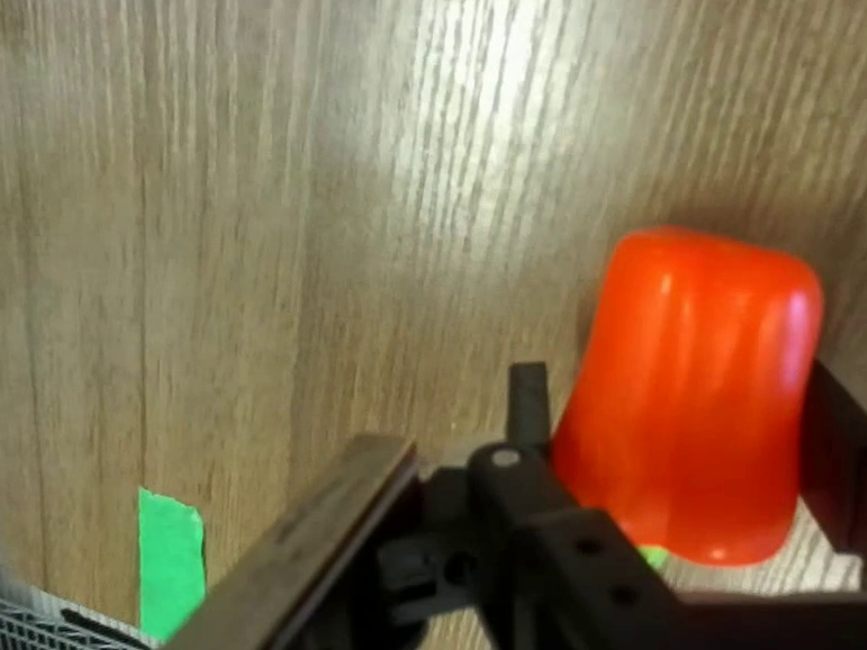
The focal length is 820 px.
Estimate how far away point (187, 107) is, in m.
0.193
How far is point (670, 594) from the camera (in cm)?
8.8
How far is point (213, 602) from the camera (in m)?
0.094
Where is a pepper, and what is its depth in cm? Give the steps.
Position in the image: (689, 393)
Edge pixels: (581, 366), (799, 424)
Size in the image = √((799 - 581)² + (424 - 366)²) = 226 px
Real size ≈ 4.1 cm
Distance from the camera = focal length · real size / size in the image = 820 · 4.1 / 226 = 14.9 cm
